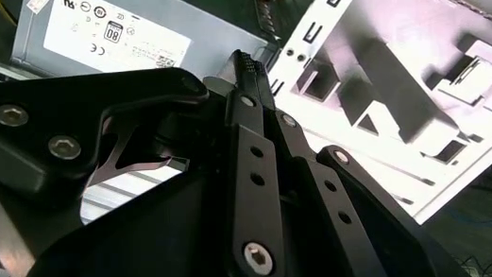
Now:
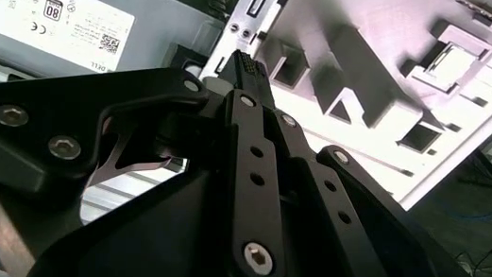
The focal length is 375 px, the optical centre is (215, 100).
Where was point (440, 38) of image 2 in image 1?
[467, 52]
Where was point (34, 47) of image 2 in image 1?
[92, 67]
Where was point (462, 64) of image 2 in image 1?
[488, 78]
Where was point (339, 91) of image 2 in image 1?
[368, 104]
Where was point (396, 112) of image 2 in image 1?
[433, 129]
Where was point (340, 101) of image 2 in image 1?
[367, 113]
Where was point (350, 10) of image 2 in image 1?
[380, 26]
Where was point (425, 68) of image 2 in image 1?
[451, 81]
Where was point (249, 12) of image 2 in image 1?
[305, 38]
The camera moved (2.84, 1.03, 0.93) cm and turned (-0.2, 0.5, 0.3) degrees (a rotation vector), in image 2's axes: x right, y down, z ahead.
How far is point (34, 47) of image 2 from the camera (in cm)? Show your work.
Same point in image 1: (92, 67)
Lens distortion: small
Without the rotation = (92, 67) rotated by (0.2, -0.5, -0.3) degrees = (88, 66)
Disparity in x = 88 - 34 = 54 px
Pixels from centre = 88 - 215 = -127 px
Depth = (focal length × move right - pixels from centre × move ahead) / disparity = (375 × 2.84 - (-127) × 0.93) / 54 = (1065 - (-118.11)) / 54 = 1183.11 / 54 = 21.9 cm
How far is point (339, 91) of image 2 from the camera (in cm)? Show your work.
Same point in image 1: (368, 104)
Lens distortion: small
Without the rotation = (368, 104) rotated by (0.2, -0.5, -0.3) degrees = (364, 102)
Disparity in x = 364 - 339 = 25 px
Pixels from centre = 364 - 215 = 149 px
Depth = (focal length × move right - pixels from centre × move ahead) / disparity = (375 × 2.84 - 149 × 0.93) / 25 = (1065 - 138.57) / 25 = 926.43 / 25 = 37.1 cm
